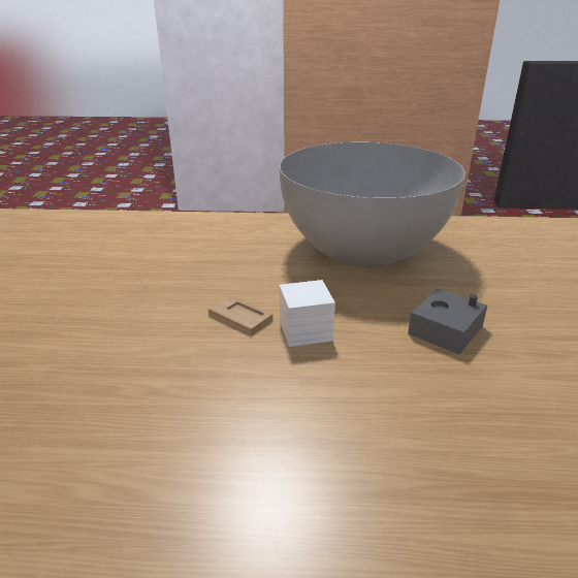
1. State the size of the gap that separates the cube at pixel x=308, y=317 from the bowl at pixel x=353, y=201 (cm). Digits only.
8
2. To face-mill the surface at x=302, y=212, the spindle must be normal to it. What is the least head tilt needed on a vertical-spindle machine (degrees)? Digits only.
78
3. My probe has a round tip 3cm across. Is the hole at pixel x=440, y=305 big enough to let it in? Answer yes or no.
no
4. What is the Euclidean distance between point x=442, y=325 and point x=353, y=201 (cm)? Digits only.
17
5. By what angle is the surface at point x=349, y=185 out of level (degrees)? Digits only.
65
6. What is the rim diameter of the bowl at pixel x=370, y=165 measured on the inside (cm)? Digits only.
24
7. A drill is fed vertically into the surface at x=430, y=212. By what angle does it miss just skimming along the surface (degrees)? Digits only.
7
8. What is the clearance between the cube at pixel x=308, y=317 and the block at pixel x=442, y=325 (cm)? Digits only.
8
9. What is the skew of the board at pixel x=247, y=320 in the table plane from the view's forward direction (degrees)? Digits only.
52
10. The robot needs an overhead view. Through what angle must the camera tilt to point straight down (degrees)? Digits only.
59
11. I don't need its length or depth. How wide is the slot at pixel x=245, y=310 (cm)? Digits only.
2
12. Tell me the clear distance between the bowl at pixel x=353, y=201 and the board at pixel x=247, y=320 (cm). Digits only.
13
